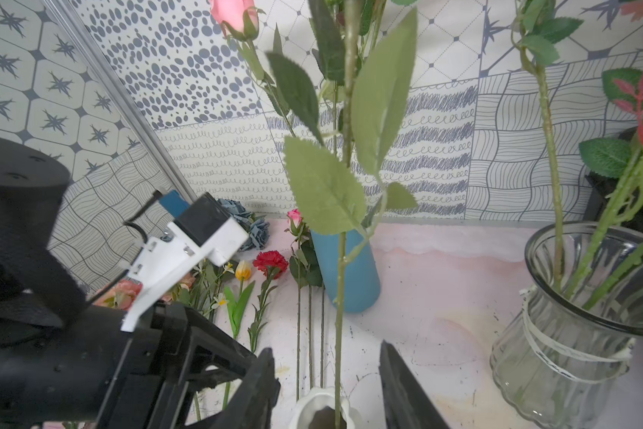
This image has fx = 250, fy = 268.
Tell me how far the end effector's fingertips are from the white vase. Roughly is fine. Write numbers in words.
=> Fifteen centimetres
How far across, left or right, is the red carnation at (270, 259) from the jaws? Roughly is fine. Write numbers in words.
=> Left by eleven centimetres
Work out how far the red carnation at (270, 259) is from the camera's viewpoint. Roughly is fine. Write numbers in words.
=> Fifty-two centimetres
